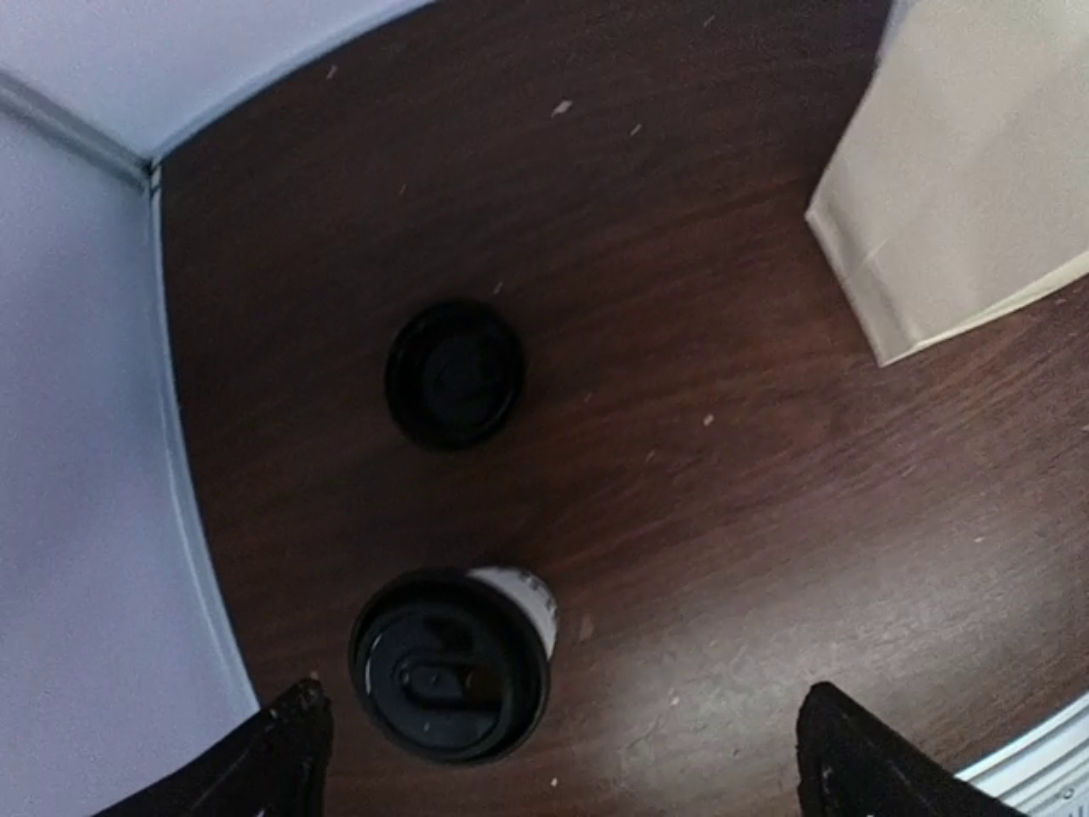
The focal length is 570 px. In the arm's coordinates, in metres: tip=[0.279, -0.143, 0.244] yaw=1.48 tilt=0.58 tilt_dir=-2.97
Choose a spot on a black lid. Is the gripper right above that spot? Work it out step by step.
Black lid: pixel (455, 370)
Where the gripper would land: (631, 569)
Error right in the picture ≈ -0.106 m
Error up in the picture ≈ 0.119 m
Picture right, in the arm's axes = (cos(yaw), sin(yaw)) = (cos(1.48), sin(1.48)) = (0.091, 0.996)
Picture up, in the arm's axes = (-sin(yaw), cos(yaw)) = (-0.996, 0.091)
Move = error right * picture right + error up * picture up = -0.106 * (0.091, 0.996) + 0.119 * (-0.996, 0.091) = (-0.128, -0.095) m
New position = tip + move = (0.279, -0.143) + (-0.128, -0.095) = (0.151, -0.238) m
Length of the move = sqrt((-0.128)^2 + (-0.095)^2) = 0.159 m
Lined up (within 0.02 m)? 0.159 >= 0.02, so no
